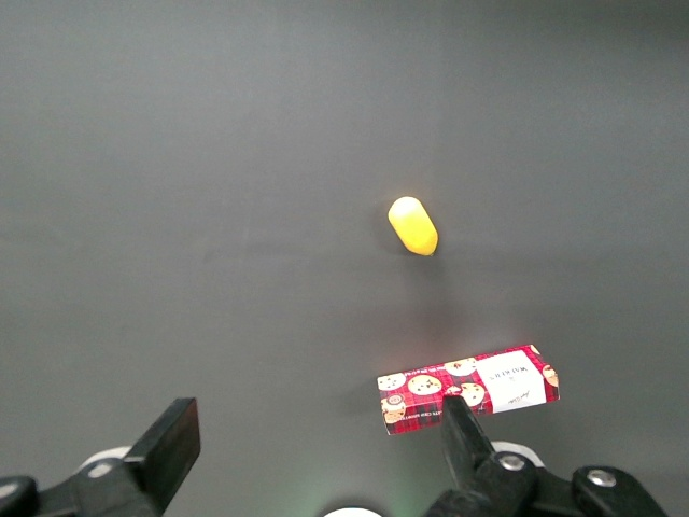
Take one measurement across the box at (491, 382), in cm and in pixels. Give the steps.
Real span: about 25.3 cm
Edges: (381, 406), (553, 370)
Span in the image = sqrt((553 - 381)^2 + (406 - 370)^2) = 176 px
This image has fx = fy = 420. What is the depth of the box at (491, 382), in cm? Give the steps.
Distance from the camera = focal length * real span / span in the image = 420 * 25.3 / 176 = 60.4 cm
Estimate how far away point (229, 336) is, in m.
0.621
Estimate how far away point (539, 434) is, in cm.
65.6
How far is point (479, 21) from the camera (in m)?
0.521
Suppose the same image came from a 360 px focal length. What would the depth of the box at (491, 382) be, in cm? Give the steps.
Distance from the camera = focal length * real span / span in the image = 360 * 25.3 / 176 = 51.8 cm
